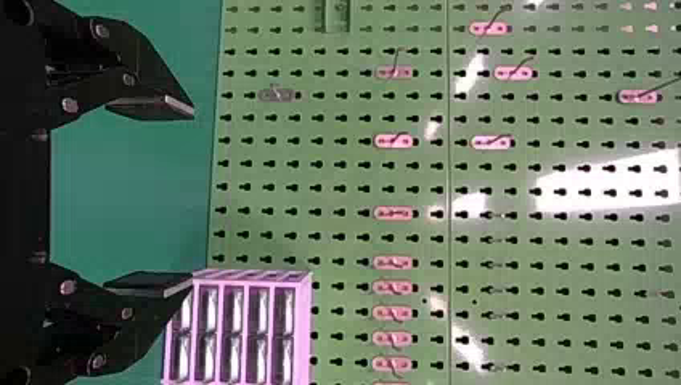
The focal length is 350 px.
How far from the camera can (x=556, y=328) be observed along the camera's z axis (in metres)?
0.674

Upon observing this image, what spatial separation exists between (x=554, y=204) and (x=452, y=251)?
228 millimetres

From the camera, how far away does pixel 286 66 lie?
2.449ft

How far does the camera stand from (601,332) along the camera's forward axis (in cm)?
66.9

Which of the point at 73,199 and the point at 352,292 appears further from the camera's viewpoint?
the point at 352,292

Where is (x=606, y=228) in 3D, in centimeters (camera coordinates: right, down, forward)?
(53.3, 6.7, 68.6)

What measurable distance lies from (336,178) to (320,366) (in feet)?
1.239

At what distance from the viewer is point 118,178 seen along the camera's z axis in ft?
1.480

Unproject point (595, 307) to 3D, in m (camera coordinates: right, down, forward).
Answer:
(0.502, 0.221, 0.674)

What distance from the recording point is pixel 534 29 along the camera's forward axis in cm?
74.8

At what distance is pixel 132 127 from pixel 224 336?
0.344 metres

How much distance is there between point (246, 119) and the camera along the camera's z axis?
0.771 m

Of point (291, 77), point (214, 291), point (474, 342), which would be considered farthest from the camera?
point (291, 77)

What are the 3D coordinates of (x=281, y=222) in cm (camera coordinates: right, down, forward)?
(-11.9, 5.6, 71.5)

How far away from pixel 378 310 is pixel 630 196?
0.554 m

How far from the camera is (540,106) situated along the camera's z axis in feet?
2.339

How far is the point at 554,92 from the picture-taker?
0.714 meters

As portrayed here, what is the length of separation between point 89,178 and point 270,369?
374mm

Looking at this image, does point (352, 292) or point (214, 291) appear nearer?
point (214, 291)

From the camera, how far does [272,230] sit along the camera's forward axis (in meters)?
0.714

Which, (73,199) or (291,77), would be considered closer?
(73,199)

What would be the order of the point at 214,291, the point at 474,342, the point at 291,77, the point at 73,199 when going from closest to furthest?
the point at 73,199 → the point at 214,291 → the point at 474,342 → the point at 291,77

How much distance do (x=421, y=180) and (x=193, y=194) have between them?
449 mm
